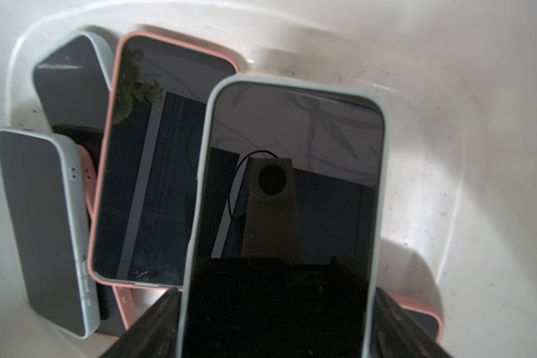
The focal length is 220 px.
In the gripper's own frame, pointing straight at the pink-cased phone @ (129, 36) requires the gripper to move up.
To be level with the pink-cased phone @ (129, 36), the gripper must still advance 8.7 cm.
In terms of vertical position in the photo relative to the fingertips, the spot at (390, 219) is further up.
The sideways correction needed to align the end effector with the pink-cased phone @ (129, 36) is 8.6 cm to the left.
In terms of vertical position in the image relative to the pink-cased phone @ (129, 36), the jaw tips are further down.
